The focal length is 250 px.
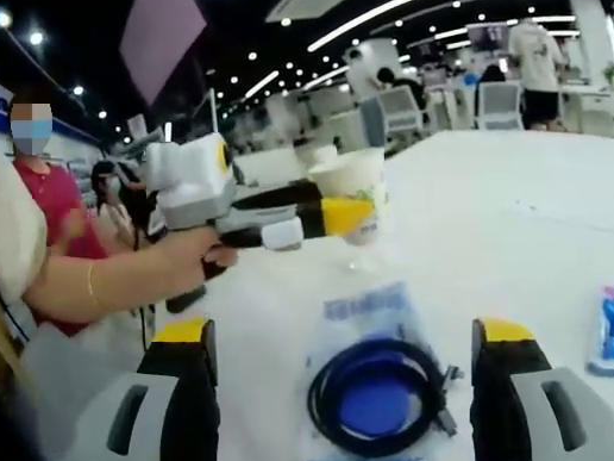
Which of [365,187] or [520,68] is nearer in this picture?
[365,187]

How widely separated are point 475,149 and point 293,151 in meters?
1.584

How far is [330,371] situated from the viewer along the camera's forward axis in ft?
0.669

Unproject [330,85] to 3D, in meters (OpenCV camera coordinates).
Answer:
(0.426, -3.152, 4.847)

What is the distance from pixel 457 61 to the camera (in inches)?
156.32

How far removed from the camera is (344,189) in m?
0.212

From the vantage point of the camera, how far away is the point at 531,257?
22.1 centimetres

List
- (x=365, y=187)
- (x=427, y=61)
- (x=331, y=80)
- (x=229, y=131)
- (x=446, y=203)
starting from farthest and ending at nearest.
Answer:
(x=229, y=131) → (x=331, y=80) → (x=427, y=61) → (x=446, y=203) → (x=365, y=187)

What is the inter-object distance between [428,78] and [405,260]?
3295 millimetres

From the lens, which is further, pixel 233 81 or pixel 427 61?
pixel 233 81

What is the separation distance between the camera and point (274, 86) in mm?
4986

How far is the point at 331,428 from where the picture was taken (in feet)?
0.517

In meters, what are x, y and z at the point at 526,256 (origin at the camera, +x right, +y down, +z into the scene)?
(0.270, 0.039, 0.227)

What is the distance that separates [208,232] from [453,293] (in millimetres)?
258

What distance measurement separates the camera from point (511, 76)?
1.735 metres

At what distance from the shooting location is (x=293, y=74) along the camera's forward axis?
4829 millimetres

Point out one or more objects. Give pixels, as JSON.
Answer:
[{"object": "bagged cable", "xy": [371, 394]}]

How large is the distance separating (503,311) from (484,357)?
7.70 inches
